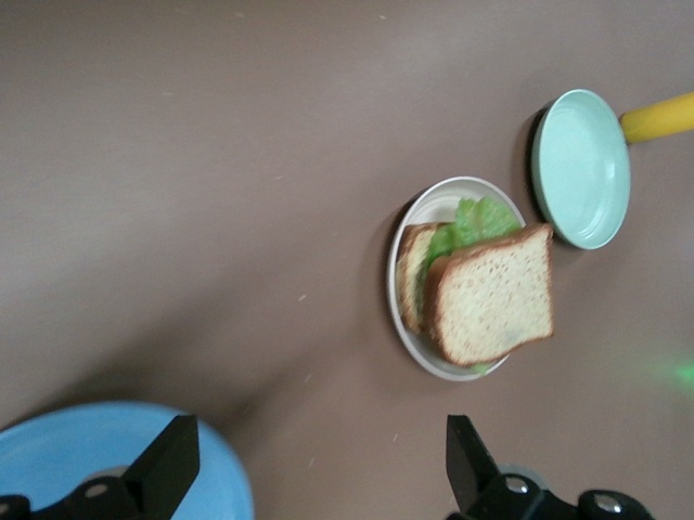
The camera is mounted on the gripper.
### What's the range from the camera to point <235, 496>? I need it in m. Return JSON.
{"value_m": 0.297}

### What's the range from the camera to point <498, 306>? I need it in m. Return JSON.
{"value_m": 0.378}

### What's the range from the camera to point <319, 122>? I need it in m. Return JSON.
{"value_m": 0.357}

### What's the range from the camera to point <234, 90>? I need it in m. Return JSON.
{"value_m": 0.319}

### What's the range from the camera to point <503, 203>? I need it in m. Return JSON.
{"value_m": 0.448}

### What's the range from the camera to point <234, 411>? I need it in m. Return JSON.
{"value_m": 0.316}

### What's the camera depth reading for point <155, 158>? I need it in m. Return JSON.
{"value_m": 0.290}

